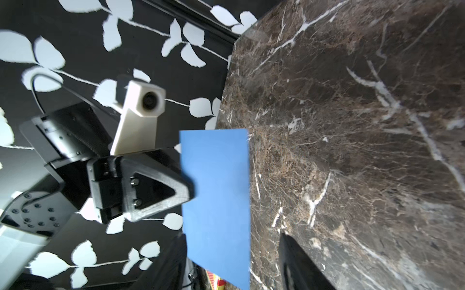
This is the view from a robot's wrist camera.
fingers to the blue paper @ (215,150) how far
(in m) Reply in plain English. The distance separating the blue paper from the fingertips is 0.062 metres.
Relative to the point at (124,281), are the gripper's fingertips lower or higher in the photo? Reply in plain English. The gripper's fingertips are higher in the photo.
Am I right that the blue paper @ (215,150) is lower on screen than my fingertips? No.
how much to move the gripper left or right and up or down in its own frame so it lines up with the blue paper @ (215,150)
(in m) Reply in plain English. To center the blue paper @ (215,150) on the tool axis, the gripper moves 0.013 metres to the left and 0.029 metres up.
